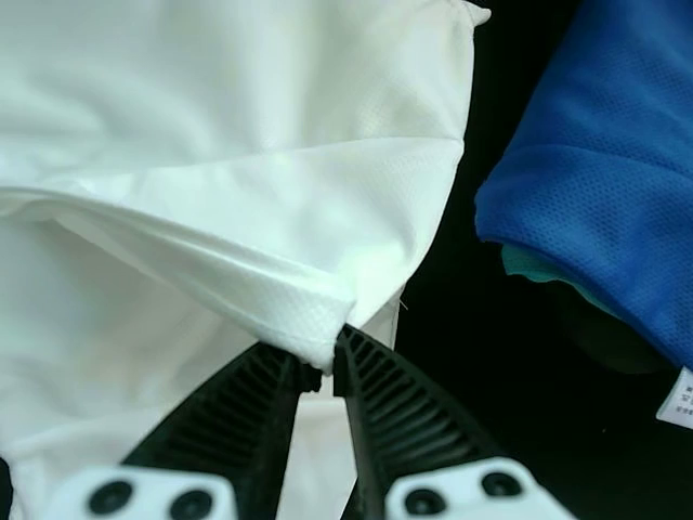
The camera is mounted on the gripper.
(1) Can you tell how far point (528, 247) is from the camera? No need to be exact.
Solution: 13 centimeters
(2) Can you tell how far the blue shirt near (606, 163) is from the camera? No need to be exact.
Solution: 14 centimeters
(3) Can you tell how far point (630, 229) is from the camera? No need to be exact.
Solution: 14 centimeters
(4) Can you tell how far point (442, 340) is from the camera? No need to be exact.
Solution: 22 centimeters
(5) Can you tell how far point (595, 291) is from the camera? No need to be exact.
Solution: 14 centimeters
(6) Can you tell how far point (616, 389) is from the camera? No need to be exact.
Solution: 23 centimeters
